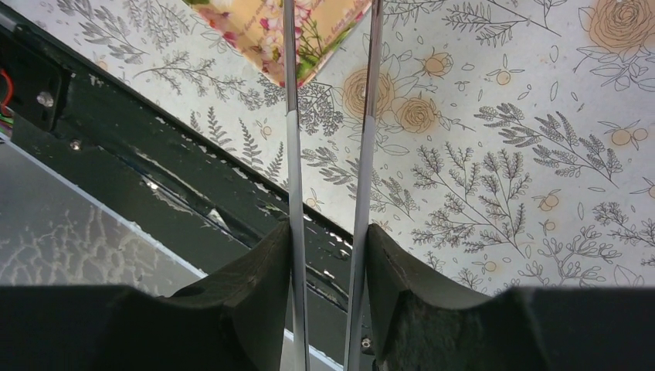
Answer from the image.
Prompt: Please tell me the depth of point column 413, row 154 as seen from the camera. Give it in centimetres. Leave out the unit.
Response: 26.5

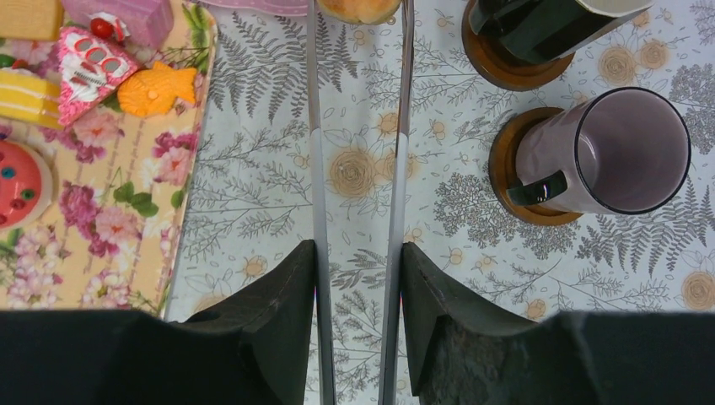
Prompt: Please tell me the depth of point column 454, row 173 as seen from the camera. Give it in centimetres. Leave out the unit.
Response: 33.3

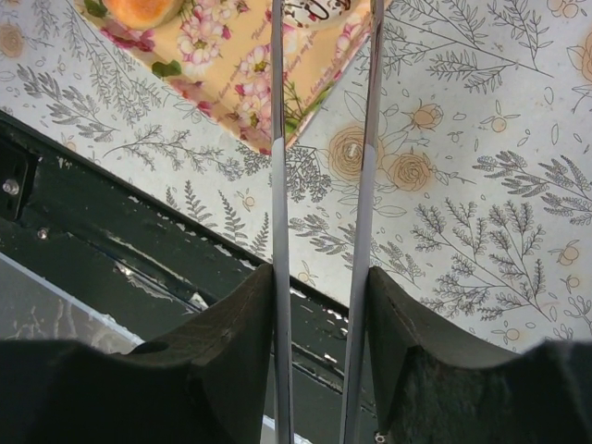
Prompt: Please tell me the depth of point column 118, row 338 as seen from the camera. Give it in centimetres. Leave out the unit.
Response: 38.3

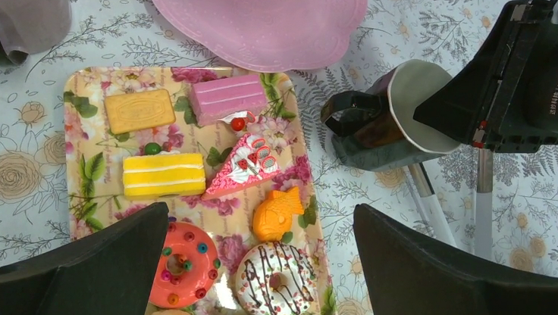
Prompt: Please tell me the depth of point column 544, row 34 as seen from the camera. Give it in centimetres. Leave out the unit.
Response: 20.9

